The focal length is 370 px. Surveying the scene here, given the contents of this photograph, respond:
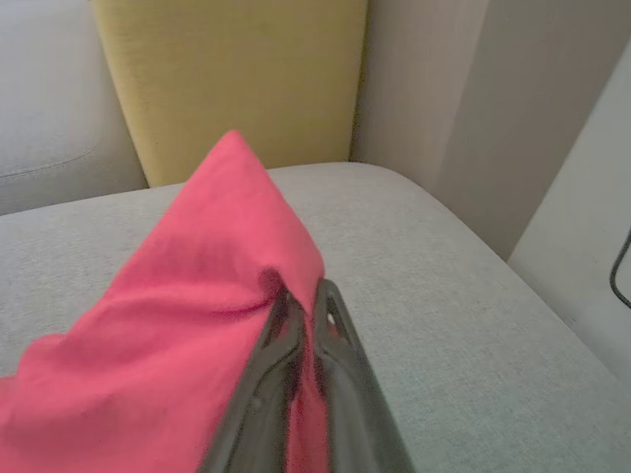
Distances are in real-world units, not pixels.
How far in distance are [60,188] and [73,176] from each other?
0.023m

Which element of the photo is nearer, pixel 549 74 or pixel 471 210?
pixel 549 74

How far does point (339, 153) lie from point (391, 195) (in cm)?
21.1

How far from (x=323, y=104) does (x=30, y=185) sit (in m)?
0.392

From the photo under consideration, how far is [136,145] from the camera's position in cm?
50.2

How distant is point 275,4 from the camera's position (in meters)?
0.401

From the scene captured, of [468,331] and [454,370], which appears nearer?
[454,370]

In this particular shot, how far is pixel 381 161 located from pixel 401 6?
7.44 inches

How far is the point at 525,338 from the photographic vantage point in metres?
0.247

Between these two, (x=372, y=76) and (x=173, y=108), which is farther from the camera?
(x=372, y=76)

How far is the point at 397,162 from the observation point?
515 millimetres

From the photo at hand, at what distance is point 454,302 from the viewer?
0.269 metres

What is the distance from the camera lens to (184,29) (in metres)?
0.382

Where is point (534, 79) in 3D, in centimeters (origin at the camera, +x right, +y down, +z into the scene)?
(24.6, -17.6, 42.4)

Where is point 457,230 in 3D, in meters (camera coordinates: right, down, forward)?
(0.134, -0.005, 0.351)

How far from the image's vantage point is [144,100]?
0.427 meters

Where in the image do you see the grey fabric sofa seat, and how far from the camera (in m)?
[460,352], 0.233 m

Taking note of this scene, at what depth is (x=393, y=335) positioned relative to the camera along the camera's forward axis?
0.240 m
